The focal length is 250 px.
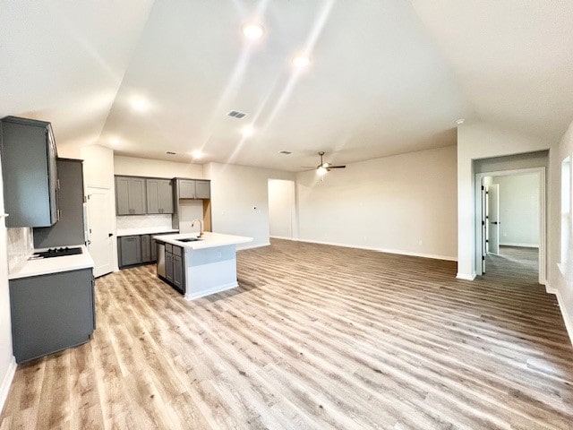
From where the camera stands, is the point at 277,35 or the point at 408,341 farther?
the point at 408,341

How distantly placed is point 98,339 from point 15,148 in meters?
2.11

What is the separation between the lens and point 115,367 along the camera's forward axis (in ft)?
7.32

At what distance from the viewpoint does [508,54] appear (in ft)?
6.70

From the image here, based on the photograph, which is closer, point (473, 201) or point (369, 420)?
point (369, 420)

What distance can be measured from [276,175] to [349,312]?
263 inches

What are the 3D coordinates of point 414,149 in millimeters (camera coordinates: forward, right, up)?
(6336, 3312, 1696)

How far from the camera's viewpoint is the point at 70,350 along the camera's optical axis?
253 centimetres

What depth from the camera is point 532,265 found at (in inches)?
219

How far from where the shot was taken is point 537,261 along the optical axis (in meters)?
5.98

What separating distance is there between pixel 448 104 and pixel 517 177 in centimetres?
650

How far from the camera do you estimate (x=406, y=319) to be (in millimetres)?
3047

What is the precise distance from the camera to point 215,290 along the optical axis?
163 inches

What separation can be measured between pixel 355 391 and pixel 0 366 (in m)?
2.76

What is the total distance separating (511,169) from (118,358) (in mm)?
6416

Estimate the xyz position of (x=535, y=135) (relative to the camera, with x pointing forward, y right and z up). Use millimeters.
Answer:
(3791, 3845, 1222)

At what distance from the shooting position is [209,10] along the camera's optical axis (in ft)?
5.88

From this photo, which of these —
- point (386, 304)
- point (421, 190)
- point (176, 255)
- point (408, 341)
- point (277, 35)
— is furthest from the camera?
point (421, 190)

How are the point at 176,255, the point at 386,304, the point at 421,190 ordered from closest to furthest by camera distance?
the point at 386,304 < the point at 176,255 < the point at 421,190

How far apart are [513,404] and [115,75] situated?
4413 millimetres

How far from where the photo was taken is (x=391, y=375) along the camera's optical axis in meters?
2.06

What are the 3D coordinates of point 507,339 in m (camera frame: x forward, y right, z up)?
(2.57, 2.31, -1.30)

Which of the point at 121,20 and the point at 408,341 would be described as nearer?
the point at 121,20
